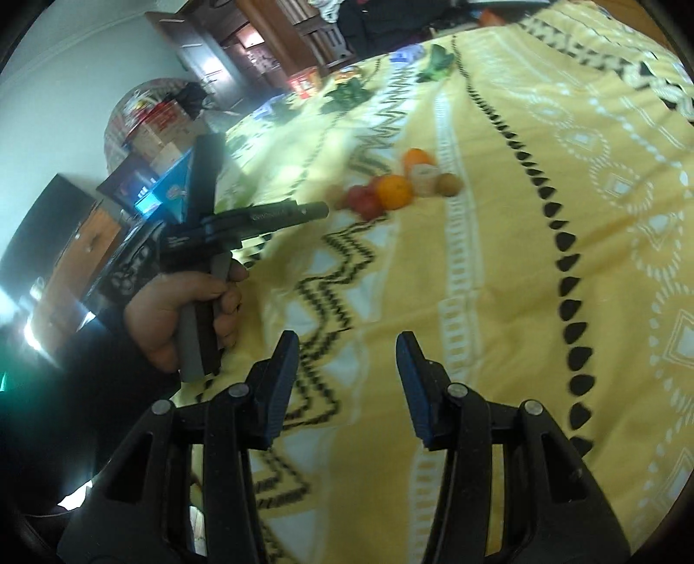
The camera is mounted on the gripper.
less depth (pixel x=543, y=394 vs the bedspread at x=499, y=269) = pixel x=543, y=394
farther object (pixel x=314, y=422 | pixel x=282, y=272) = pixel x=282, y=272
pixel x=291, y=273-pixel x=459, y=82 closer to camera = pixel x=291, y=273
estimated 3D distance, pixel x=271, y=486 to the bedspread at x=499, y=269 (mm) = 231
Euclidean pixel x=459, y=82–pixel x=543, y=394 (mm) = 564
